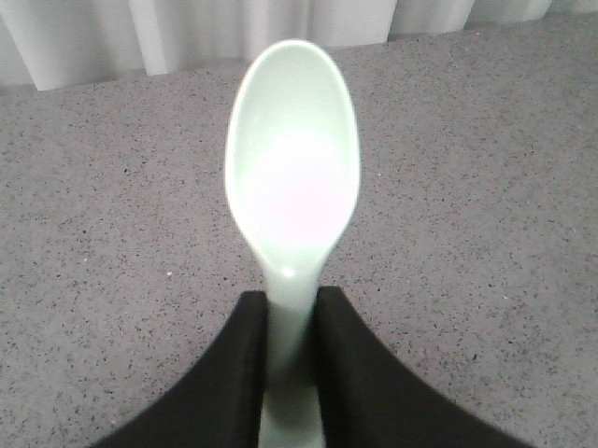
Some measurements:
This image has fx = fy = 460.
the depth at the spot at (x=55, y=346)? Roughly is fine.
370 millimetres.

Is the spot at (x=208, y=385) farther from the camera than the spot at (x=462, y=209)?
No.

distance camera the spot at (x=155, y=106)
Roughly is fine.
523 millimetres.

